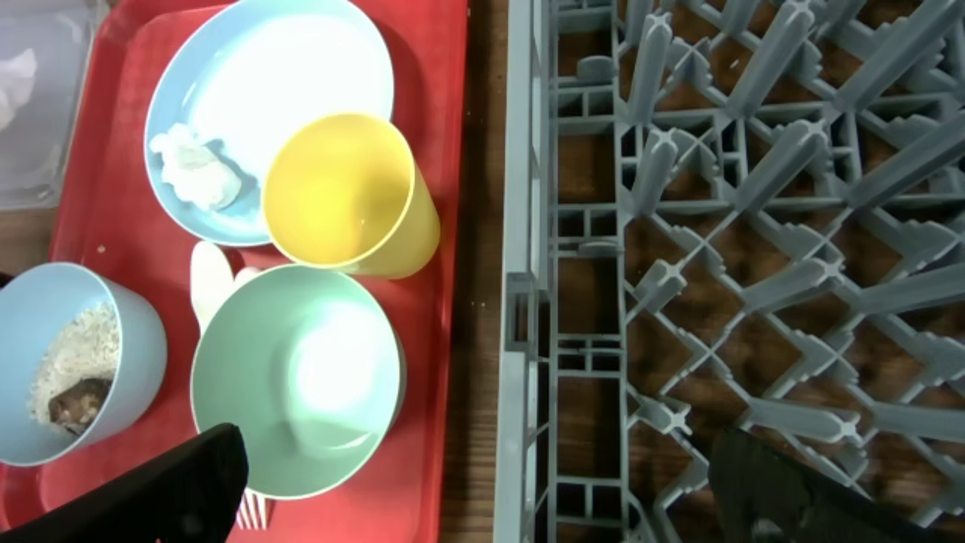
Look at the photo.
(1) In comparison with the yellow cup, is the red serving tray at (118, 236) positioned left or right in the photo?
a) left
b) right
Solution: a)
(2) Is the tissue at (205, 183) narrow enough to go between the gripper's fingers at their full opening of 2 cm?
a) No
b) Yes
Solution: a)
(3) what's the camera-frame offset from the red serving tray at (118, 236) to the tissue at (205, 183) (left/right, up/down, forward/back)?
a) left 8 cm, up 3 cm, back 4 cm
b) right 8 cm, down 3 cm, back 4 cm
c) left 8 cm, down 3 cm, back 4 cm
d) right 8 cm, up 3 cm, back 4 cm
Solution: d)
